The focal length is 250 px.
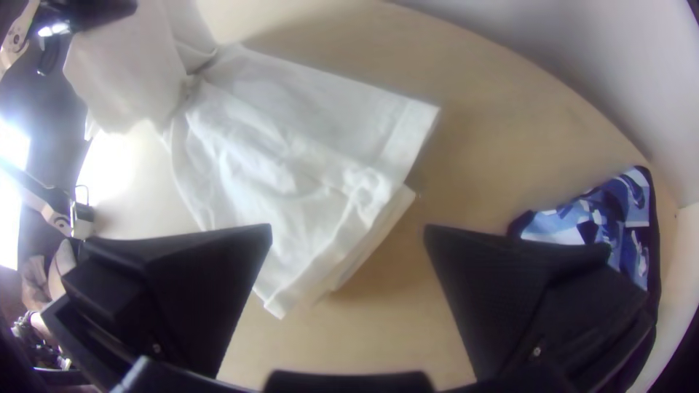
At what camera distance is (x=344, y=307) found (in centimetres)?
19.6

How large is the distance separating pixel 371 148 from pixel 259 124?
106mm

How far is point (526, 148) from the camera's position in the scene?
20.2cm

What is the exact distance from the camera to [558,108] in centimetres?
20.4

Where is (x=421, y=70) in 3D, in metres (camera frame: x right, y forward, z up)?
(0.077, 0.251, 0.105)

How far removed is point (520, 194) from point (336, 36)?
281 mm

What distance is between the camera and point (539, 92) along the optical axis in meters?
0.214

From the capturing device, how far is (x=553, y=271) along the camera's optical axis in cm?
3.8

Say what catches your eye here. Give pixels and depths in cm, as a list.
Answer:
- white hem (407, 138): 22.3 cm

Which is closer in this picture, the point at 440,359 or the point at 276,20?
the point at 440,359

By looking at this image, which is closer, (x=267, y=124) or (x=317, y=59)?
(x=267, y=124)

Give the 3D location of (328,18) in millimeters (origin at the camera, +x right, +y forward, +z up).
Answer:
(-31, 308, 210)

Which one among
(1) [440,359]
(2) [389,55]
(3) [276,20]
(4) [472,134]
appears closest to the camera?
(1) [440,359]

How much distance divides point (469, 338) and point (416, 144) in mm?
177

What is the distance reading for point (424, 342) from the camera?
6.76 inches

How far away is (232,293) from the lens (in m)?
0.073

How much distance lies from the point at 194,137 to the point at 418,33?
295 mm

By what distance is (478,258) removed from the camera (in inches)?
2.62
